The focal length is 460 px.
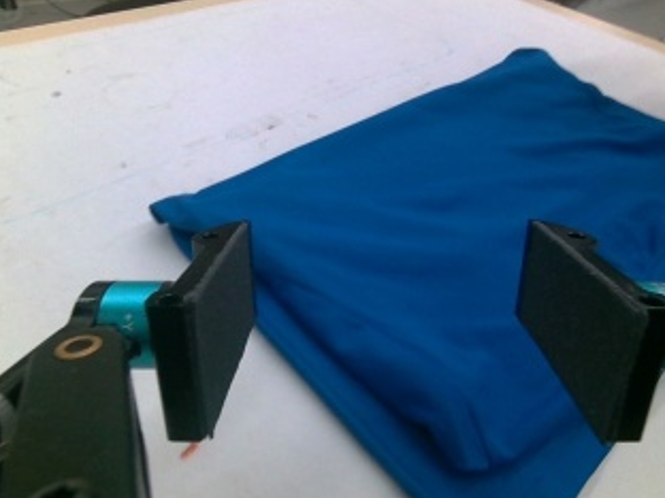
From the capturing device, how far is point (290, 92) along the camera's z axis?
346 millimetres

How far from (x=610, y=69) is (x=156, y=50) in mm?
411

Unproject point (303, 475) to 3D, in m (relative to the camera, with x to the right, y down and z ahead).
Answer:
(-0.010, 0.079, 0.160)

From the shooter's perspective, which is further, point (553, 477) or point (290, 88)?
point (290, 88)

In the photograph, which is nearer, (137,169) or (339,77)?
(137,169)

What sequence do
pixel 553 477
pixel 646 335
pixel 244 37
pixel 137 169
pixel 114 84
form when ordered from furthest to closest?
1. pixel 244 37
2. pixel 114 84
3. pixel 137 169
4. pixel 553 477
5. pixel 646 335

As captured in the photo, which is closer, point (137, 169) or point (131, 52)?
point (137, 169)

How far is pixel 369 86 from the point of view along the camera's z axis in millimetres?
363

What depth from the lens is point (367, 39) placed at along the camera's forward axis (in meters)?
0.427

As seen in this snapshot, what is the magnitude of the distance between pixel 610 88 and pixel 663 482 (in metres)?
0.351

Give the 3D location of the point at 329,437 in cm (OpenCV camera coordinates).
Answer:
(-0.1, 6.9, 17.0)

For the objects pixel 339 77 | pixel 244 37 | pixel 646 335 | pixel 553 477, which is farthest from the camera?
pixel 244 37

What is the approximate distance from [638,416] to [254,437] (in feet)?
0.423

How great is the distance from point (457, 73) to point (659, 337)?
0.366 meters

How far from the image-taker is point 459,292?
0.716 feet

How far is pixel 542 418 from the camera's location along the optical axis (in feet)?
0.573

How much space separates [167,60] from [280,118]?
12.0cm

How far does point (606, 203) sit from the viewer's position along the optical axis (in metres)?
0.277

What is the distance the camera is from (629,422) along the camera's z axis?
0.248 ft

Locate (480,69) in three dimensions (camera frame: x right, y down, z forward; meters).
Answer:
(0.131, -0.159, 0.404)

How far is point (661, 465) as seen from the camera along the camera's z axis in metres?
0.171

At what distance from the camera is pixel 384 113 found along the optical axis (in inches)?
12.73

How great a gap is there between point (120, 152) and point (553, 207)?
26.1 cm
